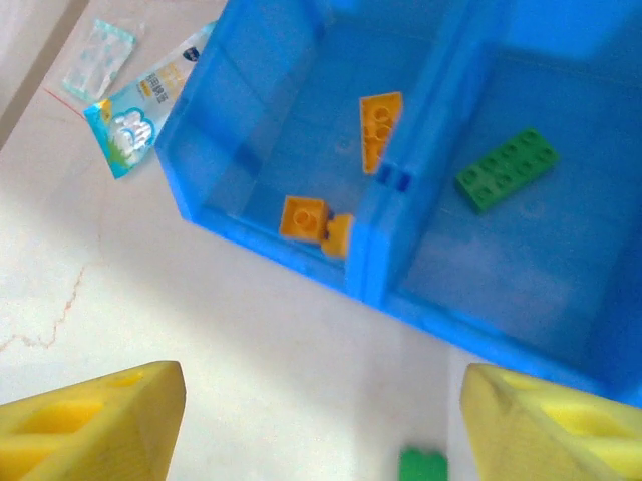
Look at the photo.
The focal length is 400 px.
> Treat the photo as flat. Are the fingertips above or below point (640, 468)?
above
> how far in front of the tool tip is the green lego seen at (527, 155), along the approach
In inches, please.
8.1 in
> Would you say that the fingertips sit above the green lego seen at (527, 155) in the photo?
no
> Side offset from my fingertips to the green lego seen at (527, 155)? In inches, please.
right by 5.6 in
